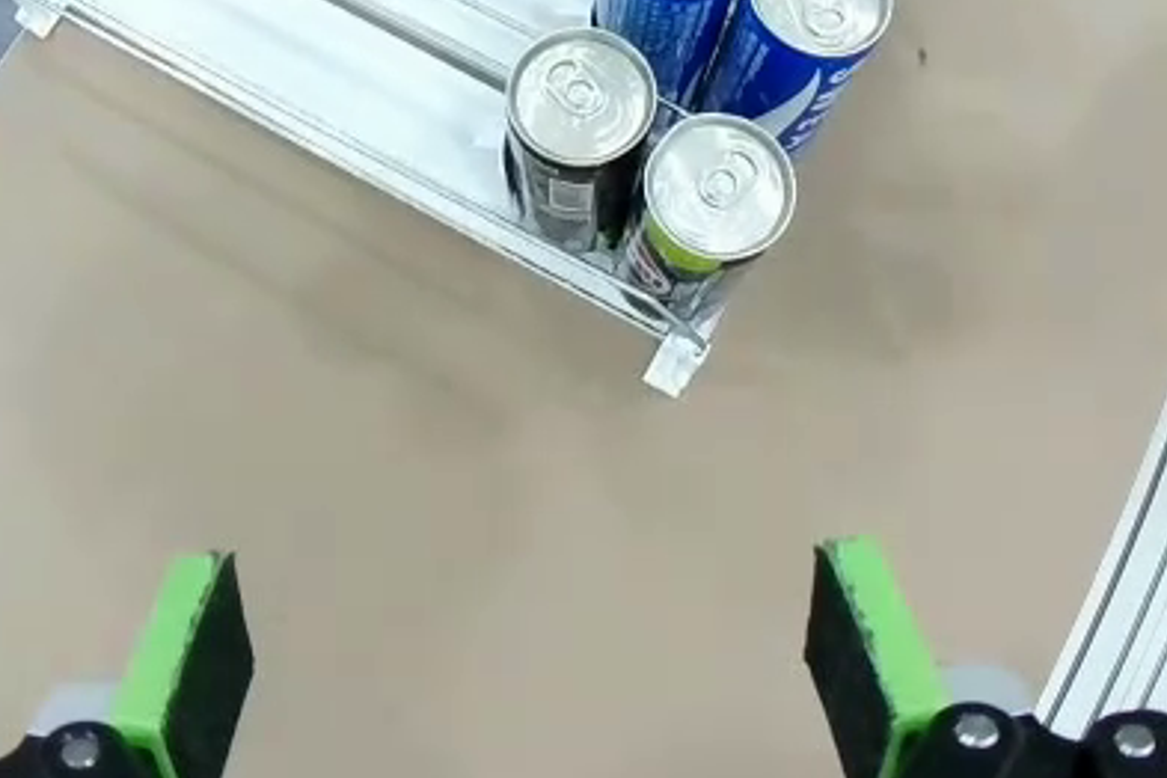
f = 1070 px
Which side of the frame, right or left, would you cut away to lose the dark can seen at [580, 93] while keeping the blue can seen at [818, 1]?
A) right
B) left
B)
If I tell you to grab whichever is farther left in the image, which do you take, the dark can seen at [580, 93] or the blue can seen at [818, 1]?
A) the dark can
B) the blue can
A)
